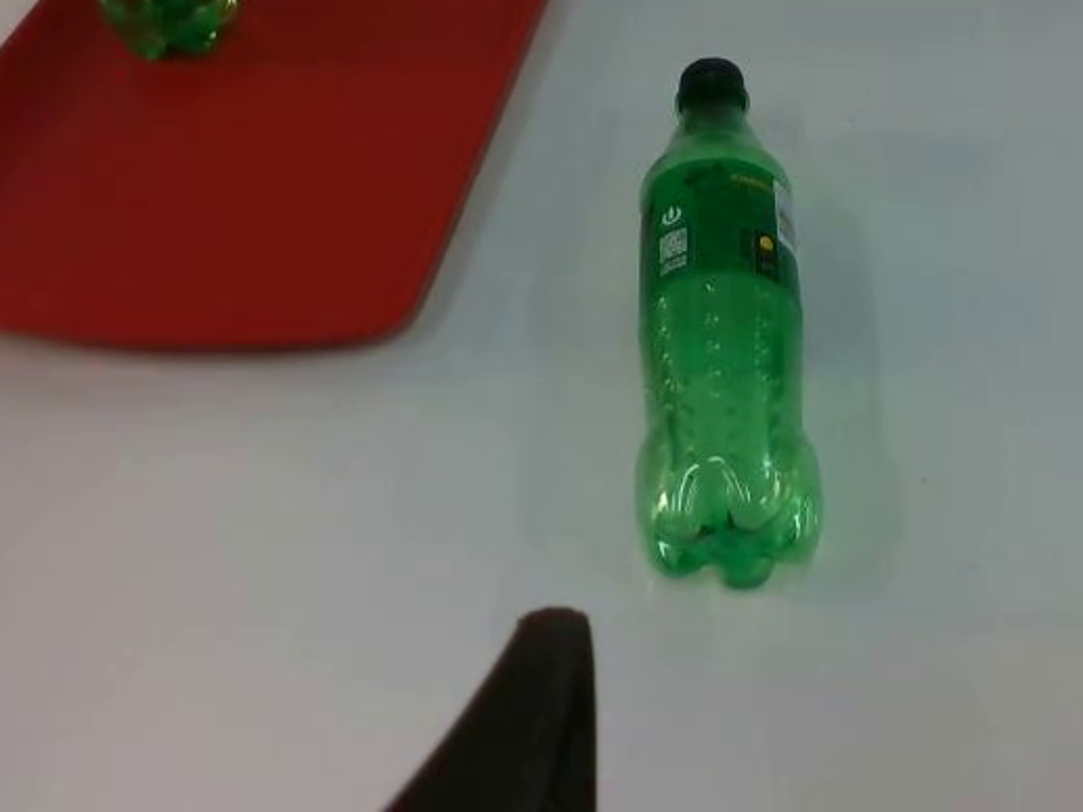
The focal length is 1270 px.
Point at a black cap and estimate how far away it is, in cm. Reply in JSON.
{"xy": [715, 80], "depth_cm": 54.7}
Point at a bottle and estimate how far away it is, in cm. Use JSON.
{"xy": [727, 471], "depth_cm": 41.8}
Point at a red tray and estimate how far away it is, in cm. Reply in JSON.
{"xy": [262, 193], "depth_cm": 57.6}
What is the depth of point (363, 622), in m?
0.437
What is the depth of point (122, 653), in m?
0.436
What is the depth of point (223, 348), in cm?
51.9
